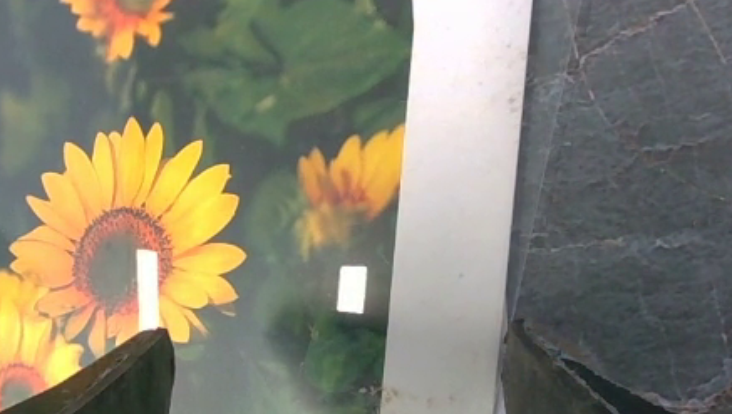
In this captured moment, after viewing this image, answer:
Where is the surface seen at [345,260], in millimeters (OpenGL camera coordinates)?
(-5, -13, -167)

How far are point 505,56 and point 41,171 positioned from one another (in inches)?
5.19

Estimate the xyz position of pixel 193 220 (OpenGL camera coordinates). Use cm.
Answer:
(-4.4, -0.4, -18.3)

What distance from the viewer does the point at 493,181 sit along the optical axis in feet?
0.509

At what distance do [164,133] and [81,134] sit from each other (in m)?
0.028

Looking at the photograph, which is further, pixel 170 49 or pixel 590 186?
pixel 170 49

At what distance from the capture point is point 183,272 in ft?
0.601

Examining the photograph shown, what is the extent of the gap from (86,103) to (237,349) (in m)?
0.080

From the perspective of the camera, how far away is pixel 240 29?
180 mm

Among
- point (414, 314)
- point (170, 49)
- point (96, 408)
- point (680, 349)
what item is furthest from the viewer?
point (170, 49)

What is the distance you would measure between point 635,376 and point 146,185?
12.6cm

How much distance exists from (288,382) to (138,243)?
0.183 feet

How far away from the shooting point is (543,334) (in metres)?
0.150

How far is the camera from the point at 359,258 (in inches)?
6.52

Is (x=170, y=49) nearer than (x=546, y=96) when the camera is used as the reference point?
No

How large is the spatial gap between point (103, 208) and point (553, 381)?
5.24 inches

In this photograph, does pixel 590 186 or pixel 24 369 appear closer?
pixel 590 186

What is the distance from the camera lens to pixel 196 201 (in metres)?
0.182

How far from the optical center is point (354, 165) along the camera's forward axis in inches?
6.58

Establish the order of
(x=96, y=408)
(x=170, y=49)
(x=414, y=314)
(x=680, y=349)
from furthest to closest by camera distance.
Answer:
(x=170, y=49) > (x=414, y=314) > (x=680, y=349) > (x=96, y=408)

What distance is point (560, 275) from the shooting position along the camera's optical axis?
0.489 ft

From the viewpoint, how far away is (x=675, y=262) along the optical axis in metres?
0.141

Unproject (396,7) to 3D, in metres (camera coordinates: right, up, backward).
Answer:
(0.007, 0.044, -0.165)
